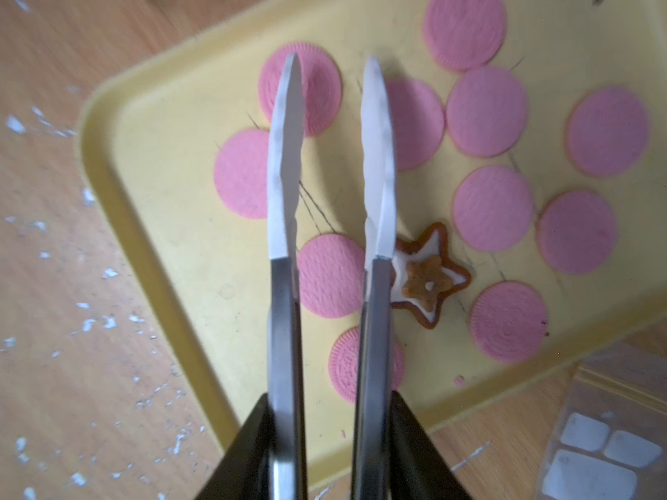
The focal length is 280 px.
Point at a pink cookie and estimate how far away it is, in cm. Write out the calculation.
Location: (577, 226)
Edges: (540, 252), (613, 212)
Span in the image = sqrt((613 - 540)^2 + (252 - 212)^2) = 83 px
Actual span ≈ 4.5 cm
Distance = focal length * actual span / span in the image = 280 * 4.5 / 83 = 15.2 cm
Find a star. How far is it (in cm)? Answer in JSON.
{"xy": [430, 276], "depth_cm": 13.9}
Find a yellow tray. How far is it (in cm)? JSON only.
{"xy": [161, 117], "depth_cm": 14.6}
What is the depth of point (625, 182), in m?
0.155
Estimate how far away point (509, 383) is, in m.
0.156
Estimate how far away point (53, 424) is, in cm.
15.9
